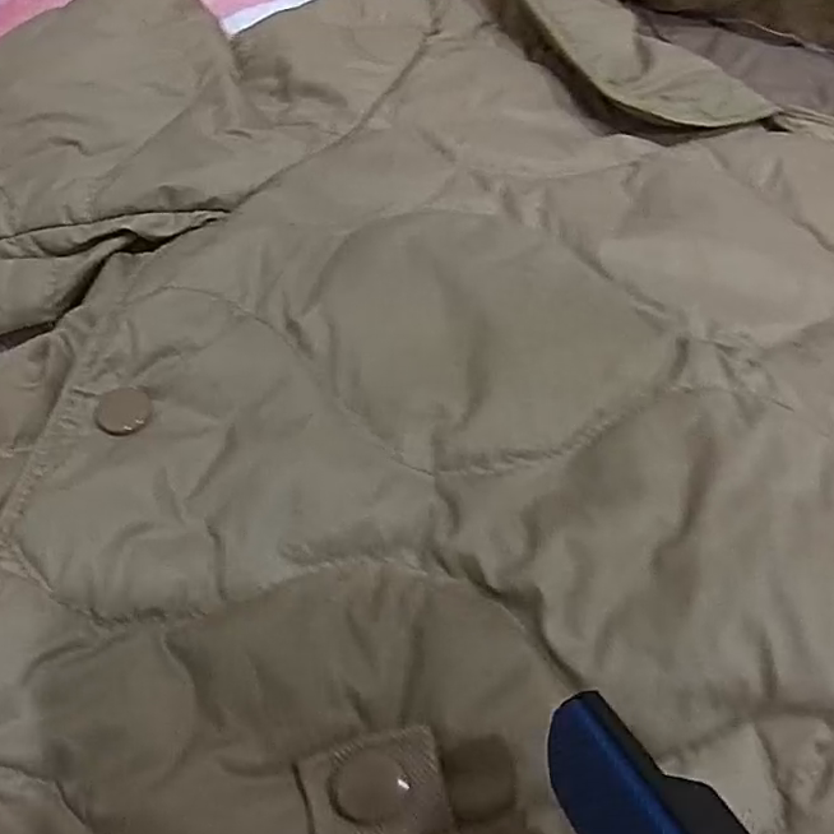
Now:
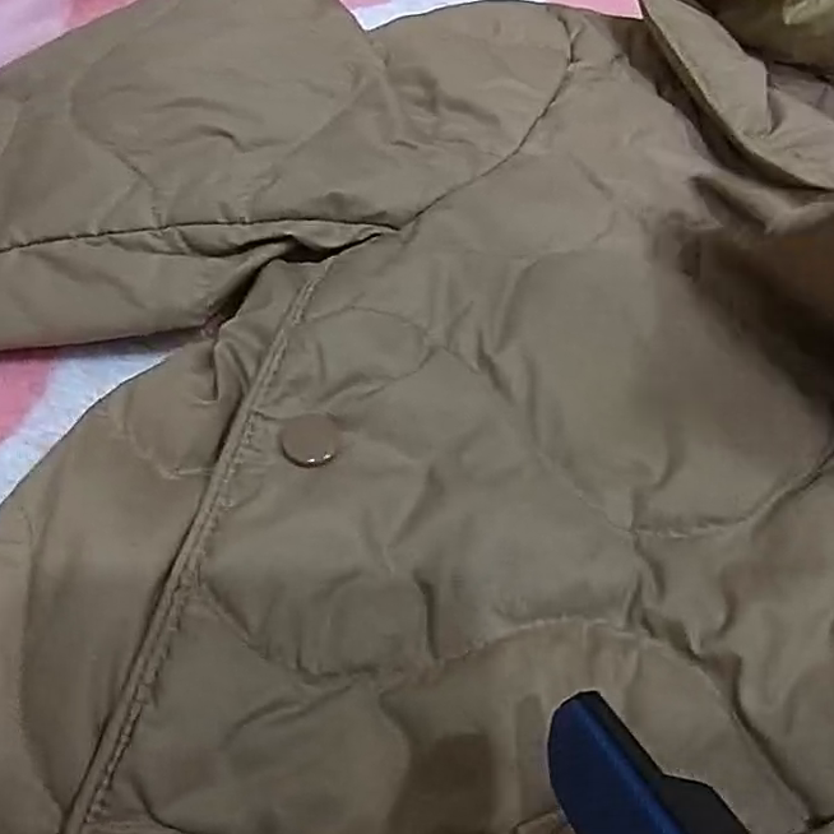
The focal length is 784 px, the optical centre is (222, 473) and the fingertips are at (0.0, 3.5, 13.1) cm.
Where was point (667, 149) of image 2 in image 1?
[523, 108]
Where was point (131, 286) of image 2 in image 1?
out of view
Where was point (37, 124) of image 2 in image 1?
out of view
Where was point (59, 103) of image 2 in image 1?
out of view
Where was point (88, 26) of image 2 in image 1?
out of view
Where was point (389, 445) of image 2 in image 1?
[193, 409]
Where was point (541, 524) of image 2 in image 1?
[328, 470]
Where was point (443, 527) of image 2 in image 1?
[233, 479]
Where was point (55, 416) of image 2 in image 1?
out of view
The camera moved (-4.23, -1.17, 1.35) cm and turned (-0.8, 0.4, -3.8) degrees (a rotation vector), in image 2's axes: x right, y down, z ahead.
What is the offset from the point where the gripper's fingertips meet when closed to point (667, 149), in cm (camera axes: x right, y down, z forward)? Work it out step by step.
In image 1: (523, 108)
Lens distortion: too large to triangulate
Depth ≈ 22.5 cm
Right of the camera ≈ 15.6 cm
Down from the camera ≈ -11.3 cm
Offset = (right, down, depth) - fingertips = (15.6, -11.3, 22.5) - (0.0, 3.5, 13.1) = (15.6, -14.8, 9.4) cm
Is that point where the fingertips would close? no
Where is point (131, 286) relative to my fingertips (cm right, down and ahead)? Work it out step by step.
In image 1: out of view, so can't triangulate
Depth ≈ 20.8 cm
Right of the camera ≈ -2.5 cm
Down from the camera ≈ -5.1 cm
Offset = (right, down, depth) - fingertips = (-2.5, -5.1, 20.8) - (0.0, 3.5, 13.1) = (-2.5, -8.6, 7.7) cm
Is that point where the fingertips would close? no
